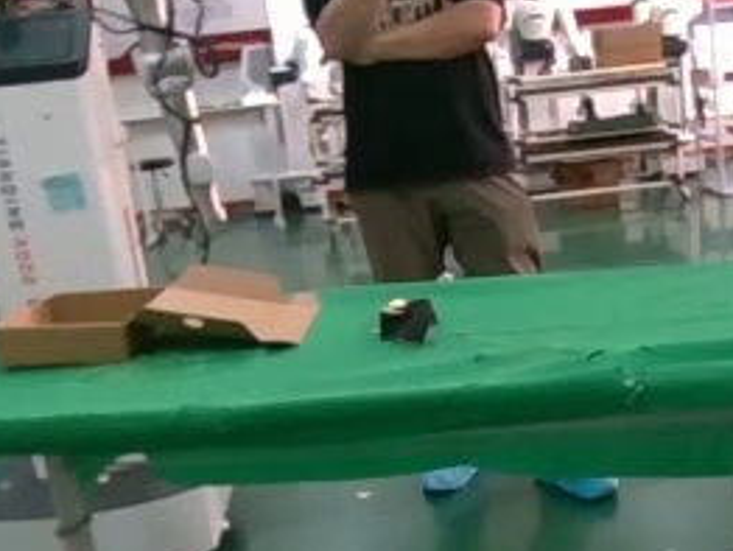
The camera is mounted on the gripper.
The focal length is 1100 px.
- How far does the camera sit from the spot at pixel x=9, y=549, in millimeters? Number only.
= 2136
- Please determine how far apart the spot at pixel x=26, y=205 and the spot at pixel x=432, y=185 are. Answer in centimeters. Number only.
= 80.7
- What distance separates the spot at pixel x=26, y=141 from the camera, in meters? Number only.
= 2.267
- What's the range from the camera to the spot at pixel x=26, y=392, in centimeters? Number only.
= 134.5
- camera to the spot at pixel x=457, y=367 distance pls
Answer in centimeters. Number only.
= 120.7
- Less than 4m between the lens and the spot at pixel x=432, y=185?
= Yes
